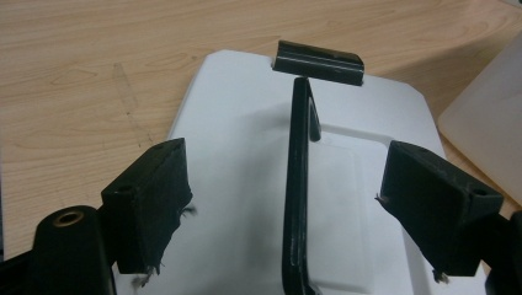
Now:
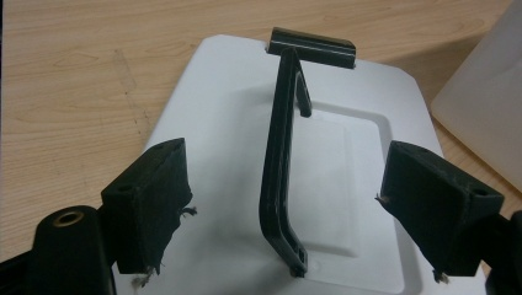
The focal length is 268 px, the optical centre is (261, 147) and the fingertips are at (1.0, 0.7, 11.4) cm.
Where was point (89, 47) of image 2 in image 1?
[87, 61]
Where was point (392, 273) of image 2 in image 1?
out of view
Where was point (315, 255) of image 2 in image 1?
[329, 292]
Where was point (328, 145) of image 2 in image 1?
[338, 172]
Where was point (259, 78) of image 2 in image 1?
[266, 99]
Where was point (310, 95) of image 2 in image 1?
[320, 118]
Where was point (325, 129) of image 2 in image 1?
[335, 154]
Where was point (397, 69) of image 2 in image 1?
[405, 84]
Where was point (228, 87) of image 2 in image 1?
[236, 109]
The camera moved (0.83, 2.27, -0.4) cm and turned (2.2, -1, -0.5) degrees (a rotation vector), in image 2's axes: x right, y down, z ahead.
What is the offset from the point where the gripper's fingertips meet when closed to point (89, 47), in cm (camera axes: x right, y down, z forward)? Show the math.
Same point in image 1: (87, 61)
Lens distortion: small
Without the rotation = (87, 61) rotated by (-2.2, 1, 0.5) degrees = (96, 72)
Parallax in y = 72 - 47 = 25 px
Pixels from centre = 72 - 147 = -75 px
Depth = (focal length · move down - pixels from centre · move ahead) / parallax = (268 · 2.27 - (-75) · (-0.4)) / 25 = (608.36 - 30) / 25 = 578.36 / 25 = 23.1 cm
Right of the camera ≈ -15.0 cm
Down from the camera ≈ -8.8 cm
From the fingertips = (right, down, depth) - fingertips = (-15.0, -8.8, 23.1) - (1.0, 0.7, 11.4) = (-16.0, -9.5, 11.7) cm
Between the fingers? no
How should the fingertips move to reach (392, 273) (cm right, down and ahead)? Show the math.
Same point in image 1: out of view, so can't triangulate
Depth by eye ≈ 12.4 cm
Right of the camera = (x - centre x) · depth / focal length = (392 - 261) · 12.4 / 268 = 6.1 cm
Down from the camera = (y - centre y) · depth / focal length = (273 - 147) · 12.4 / 268 = 5.8 cm
From the fingertips = (right, down, depth) - fingertips = (6.1, 5.8, 12.4) - (1.0, 0.7, 11.4) = (5.1, 5.1, 1.0) cm
Between the fingers? no
